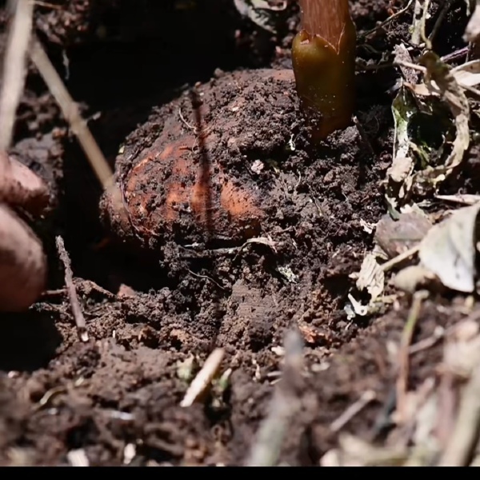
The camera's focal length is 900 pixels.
The spot at (294,379) vs the brown tuber at (202,166): is the first one nearer the camera? Yes.
Give the 3D distance separating the dry leaf at (458,115) and the brown tuber at (202,166). About 0.068 meters apart.
Looking from the camera, how much further away is the dry leaf at (458,115) than the spot at (463,322)? 0.033 meters behind.
Could you check if the dry twig at (73,118) is closer to the camera than 0.1 meters? No.
What's the distance to the spot at (323,134) from the camera position? It's 0.234 meters away.
How far away does the spot at (370,66) sit from the point where this was shot? Its depth is about 0.234 meters.
Measure how far the dry twig at (73,118) and the spot at (370,66) are from each other. About 0.081 meters.
